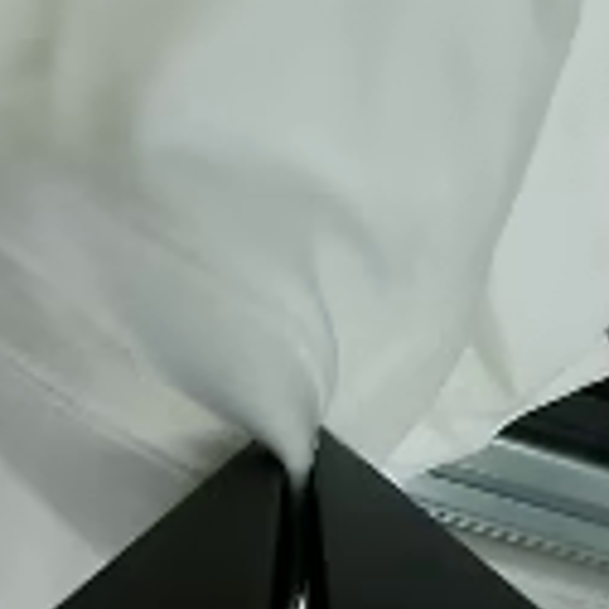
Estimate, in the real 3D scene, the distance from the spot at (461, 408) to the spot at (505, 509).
0.061 metres
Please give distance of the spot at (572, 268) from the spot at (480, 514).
0.104 metres
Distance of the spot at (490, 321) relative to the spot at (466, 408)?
0.031 metres
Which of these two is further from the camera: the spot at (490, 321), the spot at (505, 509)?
the spot at (505, 509)
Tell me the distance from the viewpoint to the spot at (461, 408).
0.351 metres
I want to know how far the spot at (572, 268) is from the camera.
0.337 metres
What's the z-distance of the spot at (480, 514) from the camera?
0.393 metres
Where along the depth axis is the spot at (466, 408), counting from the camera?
0.351 metres
